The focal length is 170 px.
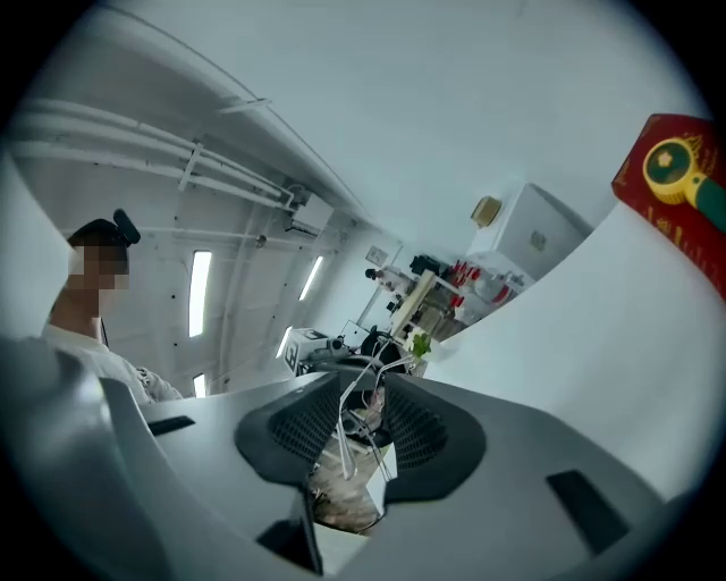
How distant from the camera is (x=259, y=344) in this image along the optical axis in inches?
196.61

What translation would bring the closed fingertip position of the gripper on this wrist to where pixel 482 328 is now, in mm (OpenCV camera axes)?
(383, 69, 352)

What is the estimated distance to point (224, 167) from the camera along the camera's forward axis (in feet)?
3.728

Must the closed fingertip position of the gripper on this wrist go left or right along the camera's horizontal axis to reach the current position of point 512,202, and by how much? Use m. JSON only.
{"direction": "right", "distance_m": 0.530}

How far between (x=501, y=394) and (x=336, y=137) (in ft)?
4.602

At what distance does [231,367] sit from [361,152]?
5.877 m

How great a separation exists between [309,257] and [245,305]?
2.189m

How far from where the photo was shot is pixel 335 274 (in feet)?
19.553

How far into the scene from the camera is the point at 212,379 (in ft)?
11.295

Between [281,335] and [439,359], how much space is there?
5723mm

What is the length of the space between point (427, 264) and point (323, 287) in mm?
3620

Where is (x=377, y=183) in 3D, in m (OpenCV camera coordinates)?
(0.143, -0.959, 1.400)

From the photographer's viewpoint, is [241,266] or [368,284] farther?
[368,284]

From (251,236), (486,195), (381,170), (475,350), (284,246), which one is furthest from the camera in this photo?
(284,246)

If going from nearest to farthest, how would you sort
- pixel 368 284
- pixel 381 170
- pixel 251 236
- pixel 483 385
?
pixel 483 385 < pixel 381 170 < pixel 251 236 < pixel 368 284

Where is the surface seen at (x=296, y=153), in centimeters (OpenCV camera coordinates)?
(-76.6, -160.5, 164.3)

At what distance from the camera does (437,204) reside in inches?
45.33

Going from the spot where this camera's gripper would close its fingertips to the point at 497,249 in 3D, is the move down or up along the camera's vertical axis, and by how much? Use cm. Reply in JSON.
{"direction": "up", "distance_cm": 18.3}

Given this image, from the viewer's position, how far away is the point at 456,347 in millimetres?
548

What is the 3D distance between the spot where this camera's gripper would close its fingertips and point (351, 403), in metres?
0.197

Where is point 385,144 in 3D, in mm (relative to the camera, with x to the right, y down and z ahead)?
(125, -760, 738)

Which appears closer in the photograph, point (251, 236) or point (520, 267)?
point (520, 267)

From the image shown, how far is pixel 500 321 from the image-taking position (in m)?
0.390

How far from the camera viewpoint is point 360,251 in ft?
18.562

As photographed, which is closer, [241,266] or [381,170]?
[381,170]

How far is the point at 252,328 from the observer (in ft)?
14.133

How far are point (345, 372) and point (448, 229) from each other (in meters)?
1.727
